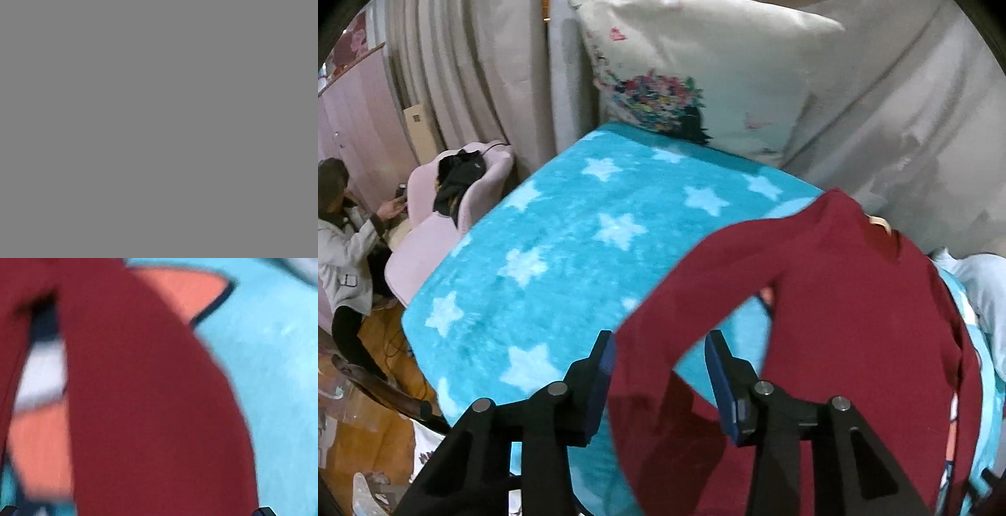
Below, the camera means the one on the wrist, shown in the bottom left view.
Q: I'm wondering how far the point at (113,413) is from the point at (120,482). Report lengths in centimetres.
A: 3.9 centimeters.
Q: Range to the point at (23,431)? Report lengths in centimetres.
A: 16.1 centimeters.
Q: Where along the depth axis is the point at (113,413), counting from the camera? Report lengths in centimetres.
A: 16.3 centimeters.
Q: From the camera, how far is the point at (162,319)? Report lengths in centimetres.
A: 19.7 centimeters.
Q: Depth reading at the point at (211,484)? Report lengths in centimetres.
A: 14.2 centimeters.
